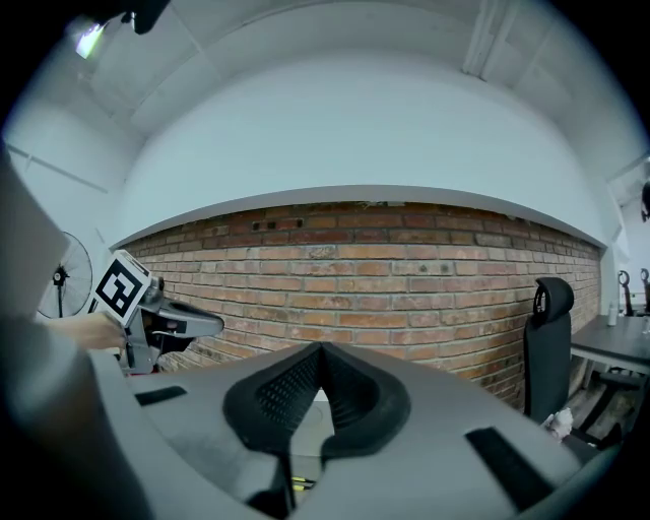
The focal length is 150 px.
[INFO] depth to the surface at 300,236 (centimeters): 55.1
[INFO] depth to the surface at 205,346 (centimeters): 55.4
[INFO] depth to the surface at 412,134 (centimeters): 39.3
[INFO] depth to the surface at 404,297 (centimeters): 46.3
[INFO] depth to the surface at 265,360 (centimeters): 7.6
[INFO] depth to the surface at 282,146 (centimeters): 46.8
